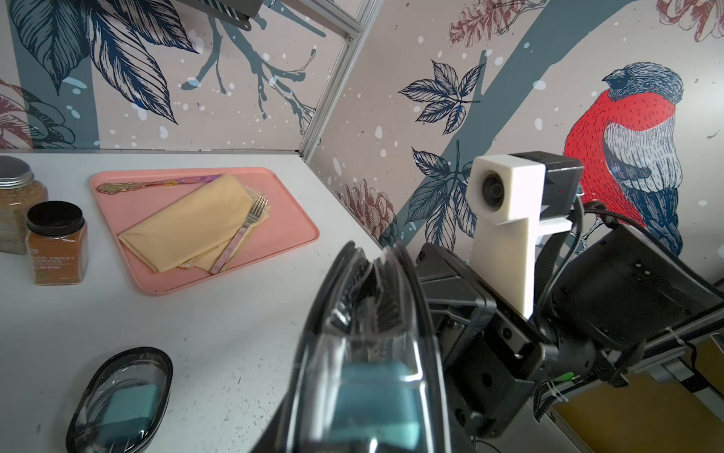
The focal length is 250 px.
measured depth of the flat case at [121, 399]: 0.275 m
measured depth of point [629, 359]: 0.184 m
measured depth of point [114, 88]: 0.491 m
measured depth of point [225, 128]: 0.709 m
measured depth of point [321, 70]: 0.798 m
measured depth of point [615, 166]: 0.517 m
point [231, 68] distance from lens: 0.620 m
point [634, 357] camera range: 0.184 m
